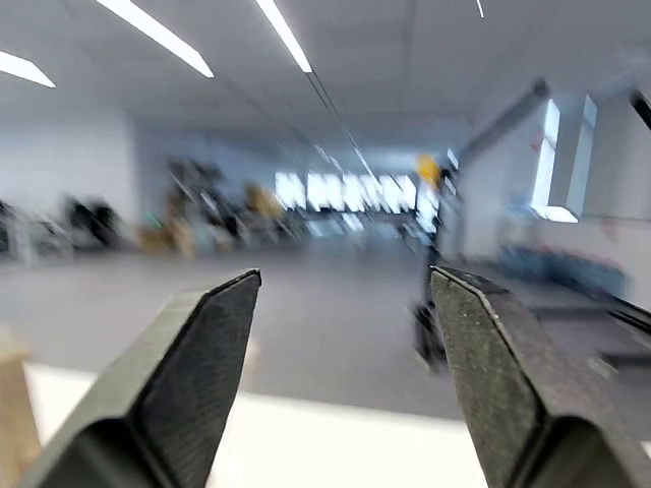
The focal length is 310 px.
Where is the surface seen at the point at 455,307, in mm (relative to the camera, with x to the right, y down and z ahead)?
(33, 13, 84)

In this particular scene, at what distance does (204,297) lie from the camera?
71 millimetres

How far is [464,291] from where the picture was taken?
0.259ft

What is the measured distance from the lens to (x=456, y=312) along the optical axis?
0.083 metres

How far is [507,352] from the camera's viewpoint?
0.060 m

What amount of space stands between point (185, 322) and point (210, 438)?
0.029 m

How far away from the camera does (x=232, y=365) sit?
8.1cm

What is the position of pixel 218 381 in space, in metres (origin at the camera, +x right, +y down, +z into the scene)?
(-0.028, 0.029, 0.074)

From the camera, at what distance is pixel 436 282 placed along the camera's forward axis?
0.097m

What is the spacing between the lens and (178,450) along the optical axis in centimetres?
6.1

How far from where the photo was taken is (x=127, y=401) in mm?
51

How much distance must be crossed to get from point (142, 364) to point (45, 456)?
1.8 centimetres

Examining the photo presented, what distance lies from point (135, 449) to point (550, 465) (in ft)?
0.229

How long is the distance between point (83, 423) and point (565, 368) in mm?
81

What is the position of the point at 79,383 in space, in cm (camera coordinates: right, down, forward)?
(-44.3, 21.6, 53.4)

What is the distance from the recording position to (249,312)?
93 millimetres

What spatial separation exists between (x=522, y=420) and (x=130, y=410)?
2.64 inches
